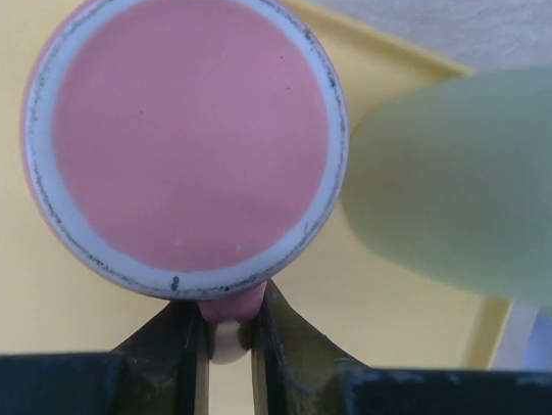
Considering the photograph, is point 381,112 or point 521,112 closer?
point 521,112

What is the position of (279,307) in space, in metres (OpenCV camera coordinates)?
(0.000, 0.024, 0.106)

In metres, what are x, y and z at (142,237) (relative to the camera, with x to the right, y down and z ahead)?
(-0.026, 0.006, 0.083)

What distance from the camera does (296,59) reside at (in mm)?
88

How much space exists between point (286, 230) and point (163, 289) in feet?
0.089

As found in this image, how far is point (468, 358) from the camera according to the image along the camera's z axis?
229 millimetres

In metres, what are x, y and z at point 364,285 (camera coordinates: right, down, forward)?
(0.041, 0.037, 0.210)

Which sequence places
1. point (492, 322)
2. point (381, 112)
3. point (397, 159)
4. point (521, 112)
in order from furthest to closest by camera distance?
point (492, 322) > point (381, 112) > point (397, 159) > point (521, 112)

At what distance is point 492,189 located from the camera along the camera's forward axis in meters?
0.123

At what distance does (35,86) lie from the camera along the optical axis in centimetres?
7.7

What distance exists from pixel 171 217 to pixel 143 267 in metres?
0.011

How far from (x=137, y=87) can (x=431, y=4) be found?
0.563 ft

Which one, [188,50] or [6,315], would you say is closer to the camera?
[188,50]

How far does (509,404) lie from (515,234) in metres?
0.093

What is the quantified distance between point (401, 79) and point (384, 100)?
12 mm

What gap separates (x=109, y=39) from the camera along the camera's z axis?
7.9 cm

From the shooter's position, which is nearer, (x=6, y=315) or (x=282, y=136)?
(x=282, y=136)

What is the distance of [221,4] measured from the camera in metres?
0.083

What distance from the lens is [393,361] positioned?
0.716 feet

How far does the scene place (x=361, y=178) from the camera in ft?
0.607

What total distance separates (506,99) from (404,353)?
0.134m

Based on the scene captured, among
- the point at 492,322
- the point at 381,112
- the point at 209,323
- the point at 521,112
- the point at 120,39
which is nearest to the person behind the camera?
the point at 120,39

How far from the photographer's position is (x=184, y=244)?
0.281 feet
